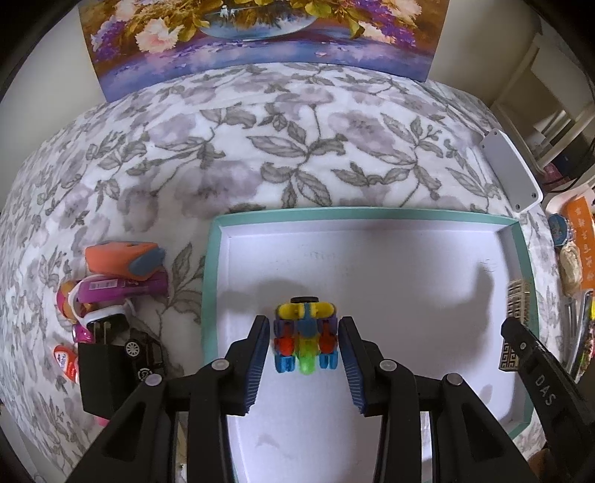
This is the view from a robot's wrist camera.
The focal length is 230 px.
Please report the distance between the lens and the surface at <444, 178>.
From where the picture was taken, the surface at <444, 178> is about 19.6 centimetres away.
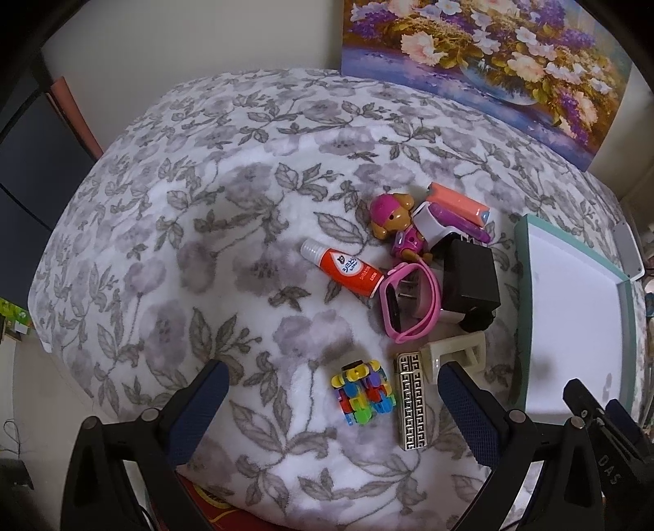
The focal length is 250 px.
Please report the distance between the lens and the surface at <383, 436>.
From where the picture was taken, the surface at <383, 436> is about 17.3 centimetres away.
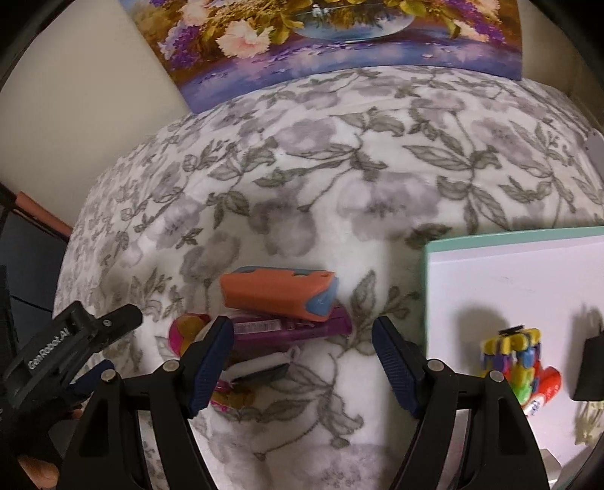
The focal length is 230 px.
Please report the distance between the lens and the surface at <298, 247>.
From where the picture was taken, the surface at <298, 247> is about 16.9 centimetres away.
